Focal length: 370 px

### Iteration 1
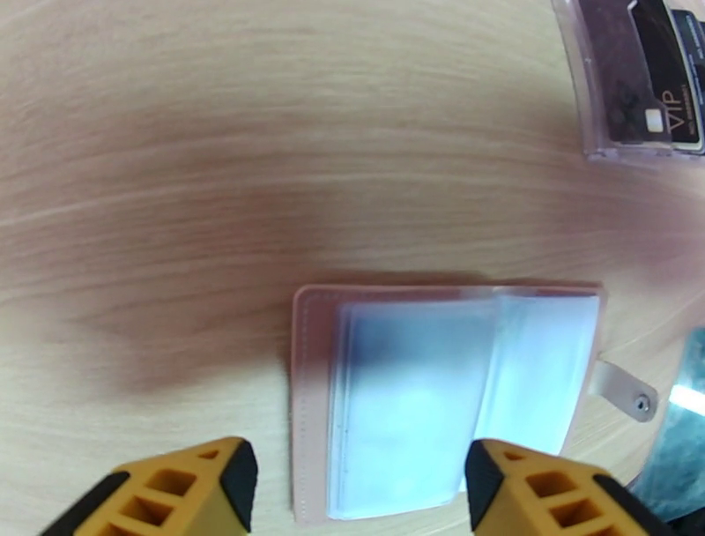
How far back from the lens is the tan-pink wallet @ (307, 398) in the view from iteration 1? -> 12.5 cm
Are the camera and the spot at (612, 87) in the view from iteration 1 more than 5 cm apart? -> yes

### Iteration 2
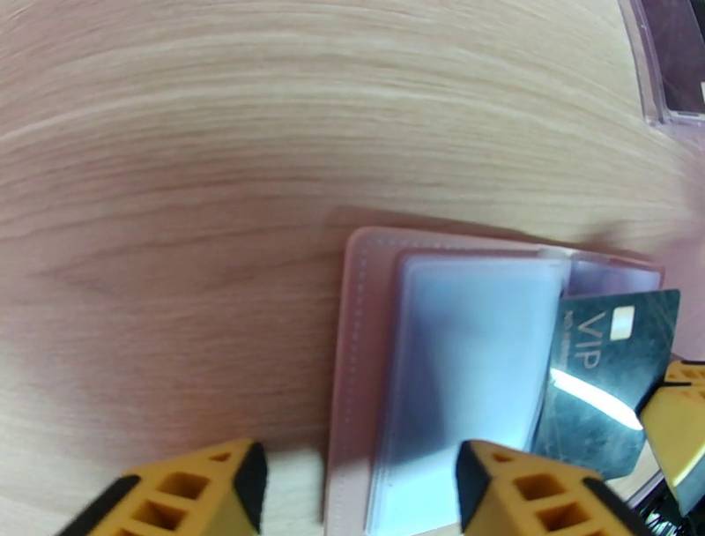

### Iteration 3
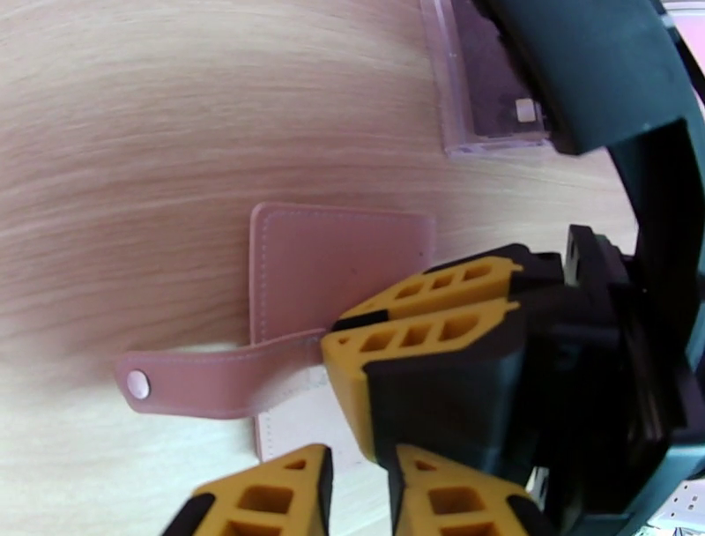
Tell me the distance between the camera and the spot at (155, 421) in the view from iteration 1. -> 11.0 cm
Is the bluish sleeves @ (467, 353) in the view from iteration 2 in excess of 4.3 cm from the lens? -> yes
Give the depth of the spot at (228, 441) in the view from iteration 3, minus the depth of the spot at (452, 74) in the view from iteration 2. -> 4.4 cm
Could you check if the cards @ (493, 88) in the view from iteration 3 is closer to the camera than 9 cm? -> no
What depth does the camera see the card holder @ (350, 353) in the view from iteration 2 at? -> 9.1 cm
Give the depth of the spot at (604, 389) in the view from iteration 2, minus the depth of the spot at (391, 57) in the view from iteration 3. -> -4.6 cm
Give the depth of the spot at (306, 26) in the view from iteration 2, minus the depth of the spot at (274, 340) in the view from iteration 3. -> -3.8 cm
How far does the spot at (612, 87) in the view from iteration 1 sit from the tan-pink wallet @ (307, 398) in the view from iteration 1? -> 19.6 cm
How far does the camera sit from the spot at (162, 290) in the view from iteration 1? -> 10.5 cm
